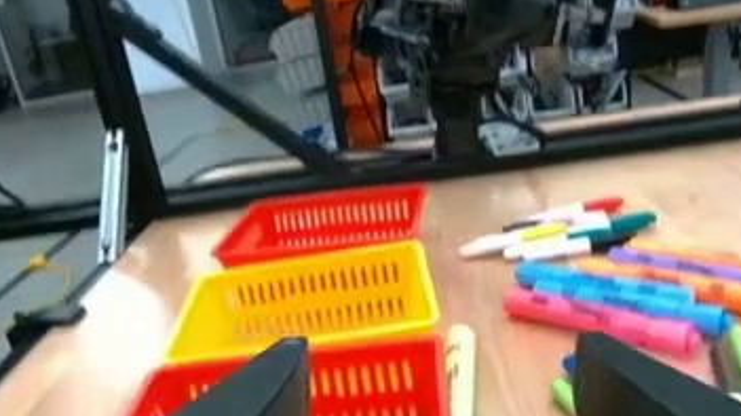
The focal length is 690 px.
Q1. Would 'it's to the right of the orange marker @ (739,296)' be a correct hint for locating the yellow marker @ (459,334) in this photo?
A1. no

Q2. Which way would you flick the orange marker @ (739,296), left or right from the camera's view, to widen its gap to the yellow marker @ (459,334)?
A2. right

